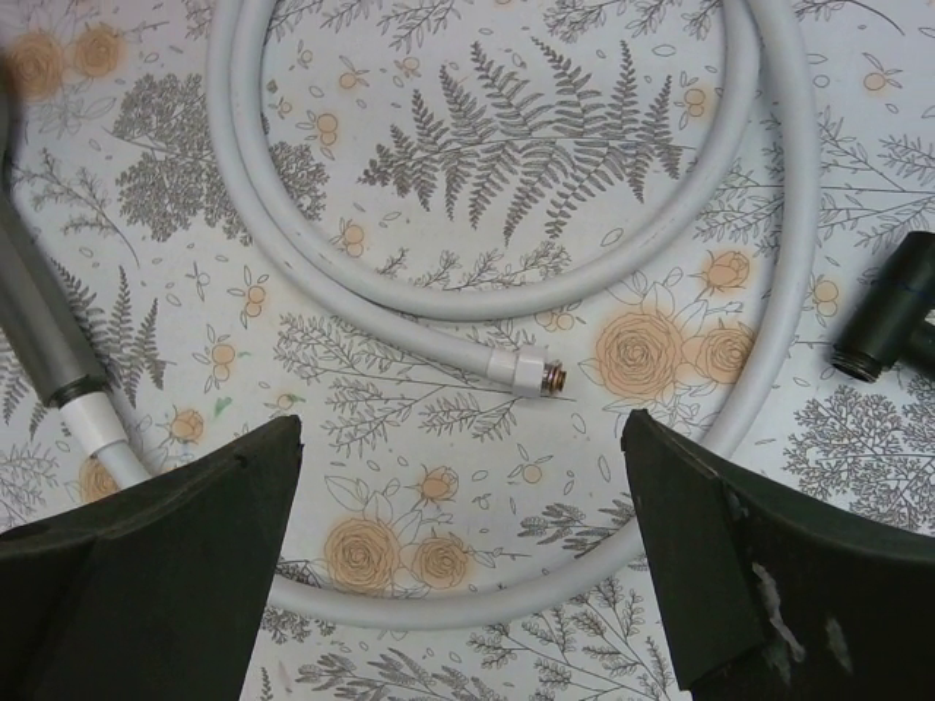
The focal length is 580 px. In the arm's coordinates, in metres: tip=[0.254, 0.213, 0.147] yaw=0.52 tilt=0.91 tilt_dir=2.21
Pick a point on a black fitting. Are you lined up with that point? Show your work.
Black fitting: pixel (887, 329)
Going straight down, the gripper lands at: (508, 403)
Gap right in the picture ≈ 0.161 m
Gap up in the picture ≈ 0.033 m
Picture right, in the arm's axes = (cos(yaw), sin(yaw)) = (cos(0.52), sin(0.52)) = (0.868, 0.497)
Picture up, in the arm's axes = (-sin(yaw), cos(yaw)) = (-0.497, 0.868)
Move = gap right × picture right + gap up × picture up = 0.161 × (0.868, 0.497) + 0.033 × (-0.497, 0.868) = (0.123, 0.109) m
Goal = tip + move = (0.254, 0.213) + (0.123, 0.109) = (0.377, 0.322) m
Length of the move = √(0.123² + 0.109²) = 0.164 m
Lined up (within 0.02 m)? 0.164 ≥ 0.02, so no
